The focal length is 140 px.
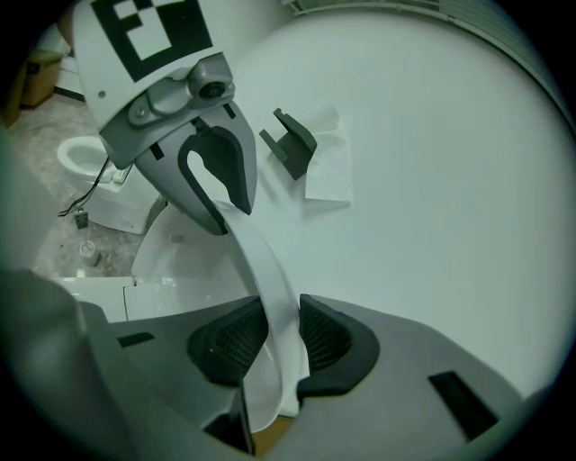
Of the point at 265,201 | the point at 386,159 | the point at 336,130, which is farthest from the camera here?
the point at 265,201

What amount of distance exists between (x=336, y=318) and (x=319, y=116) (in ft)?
1.242

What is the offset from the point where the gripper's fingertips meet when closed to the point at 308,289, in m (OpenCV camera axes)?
(0.059, 0.089, 0.194)

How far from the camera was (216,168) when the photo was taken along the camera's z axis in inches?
5.48

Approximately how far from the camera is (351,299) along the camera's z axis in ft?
0.827

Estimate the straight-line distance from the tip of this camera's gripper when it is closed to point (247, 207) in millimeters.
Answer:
90

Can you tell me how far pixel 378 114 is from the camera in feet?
0.815

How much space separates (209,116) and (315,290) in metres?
0.337

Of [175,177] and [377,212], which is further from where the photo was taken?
[377,212]

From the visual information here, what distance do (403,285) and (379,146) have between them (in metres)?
0.305

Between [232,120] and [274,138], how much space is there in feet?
1.226

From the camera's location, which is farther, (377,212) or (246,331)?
(377,212)

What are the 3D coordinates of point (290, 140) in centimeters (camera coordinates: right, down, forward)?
(1.2, -26.7, 36.7)

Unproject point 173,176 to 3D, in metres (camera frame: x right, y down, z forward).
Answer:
(-0.077, -0.035, 0.074)

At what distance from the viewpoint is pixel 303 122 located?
0.278 meters

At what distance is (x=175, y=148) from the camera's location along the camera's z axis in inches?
2.73

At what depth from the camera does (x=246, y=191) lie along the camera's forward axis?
0.134 metres

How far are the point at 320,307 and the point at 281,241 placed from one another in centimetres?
27.3

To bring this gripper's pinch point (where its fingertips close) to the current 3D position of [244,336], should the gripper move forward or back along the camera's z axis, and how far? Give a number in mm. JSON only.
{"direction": "back", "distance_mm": 37}

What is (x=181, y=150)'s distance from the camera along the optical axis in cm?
7.3

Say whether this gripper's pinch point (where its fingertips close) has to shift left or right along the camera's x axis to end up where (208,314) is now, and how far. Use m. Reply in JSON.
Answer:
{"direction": "left", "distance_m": 0.036}

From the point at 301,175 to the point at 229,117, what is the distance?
0.266 metres

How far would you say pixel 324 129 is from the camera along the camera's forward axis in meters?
0.277

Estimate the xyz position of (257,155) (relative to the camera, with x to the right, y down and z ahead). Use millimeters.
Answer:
(-98, -255, 435)

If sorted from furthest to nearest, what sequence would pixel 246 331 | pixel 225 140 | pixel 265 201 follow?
1. pixel 265 201
2. pixel 225 140
3. pixel 246 331

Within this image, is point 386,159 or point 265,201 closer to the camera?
point 386,159

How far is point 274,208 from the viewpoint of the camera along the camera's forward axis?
1.230ft
